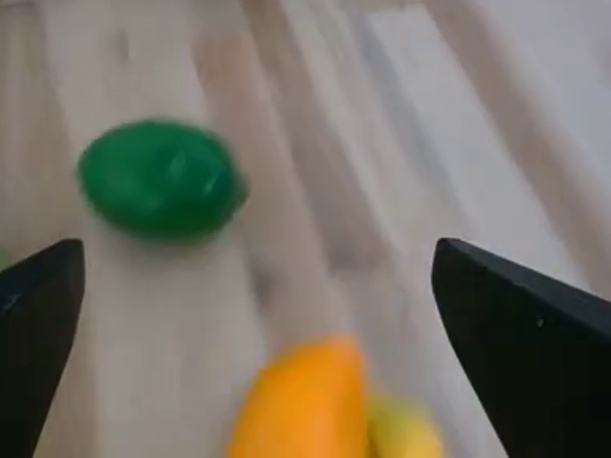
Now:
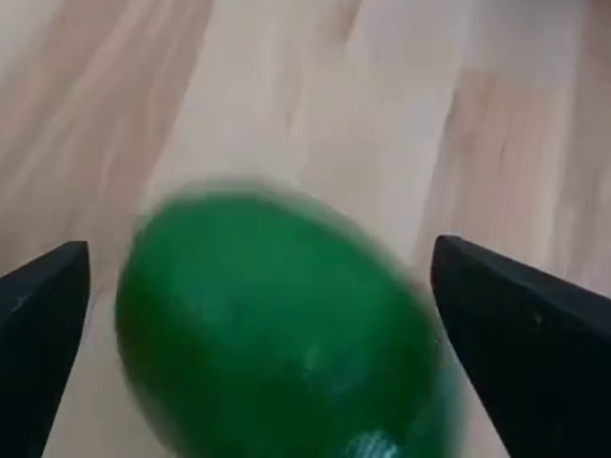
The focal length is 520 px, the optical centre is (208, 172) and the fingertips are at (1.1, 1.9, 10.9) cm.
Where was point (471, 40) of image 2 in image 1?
[191, 26]
